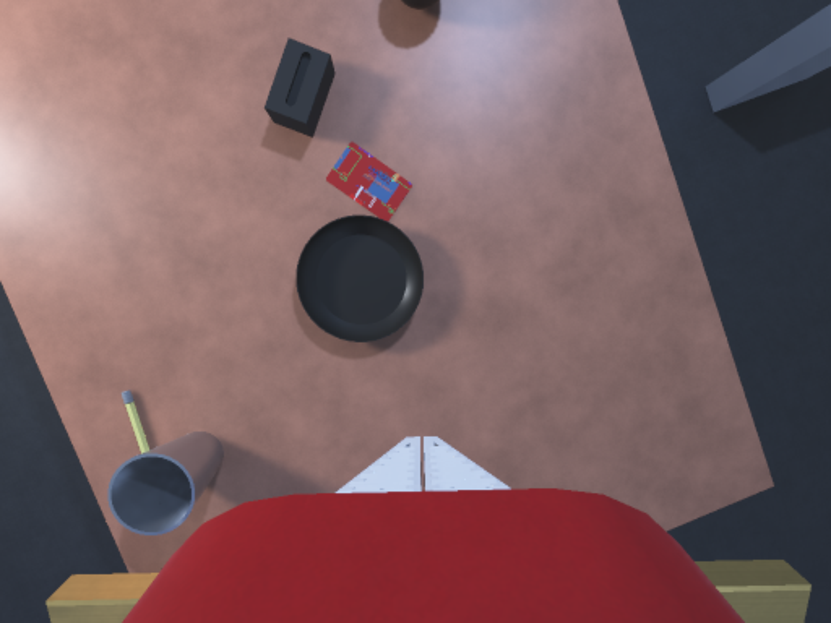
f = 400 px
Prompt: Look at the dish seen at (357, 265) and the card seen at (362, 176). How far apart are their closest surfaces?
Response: Roughly 0.6 inches.

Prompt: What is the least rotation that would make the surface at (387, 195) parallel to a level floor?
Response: Roughly 0°.

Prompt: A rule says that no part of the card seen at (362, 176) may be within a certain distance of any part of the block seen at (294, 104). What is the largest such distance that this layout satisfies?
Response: Roughly 1.5 inches.

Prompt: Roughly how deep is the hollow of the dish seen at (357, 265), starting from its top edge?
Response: Roughly 0.8 inches.

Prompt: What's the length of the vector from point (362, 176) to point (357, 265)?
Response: Roughly 4.0 inches.

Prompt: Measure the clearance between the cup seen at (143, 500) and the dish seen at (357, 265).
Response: Roughly 6.8 inches.

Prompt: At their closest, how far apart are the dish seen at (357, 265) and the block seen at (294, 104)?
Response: Roughly 3.9 inches.

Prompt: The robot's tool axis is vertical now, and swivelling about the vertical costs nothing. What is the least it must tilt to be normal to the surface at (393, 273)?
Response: Roughly 0°.

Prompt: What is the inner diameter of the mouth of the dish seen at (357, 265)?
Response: Roughly 5.4 inches.

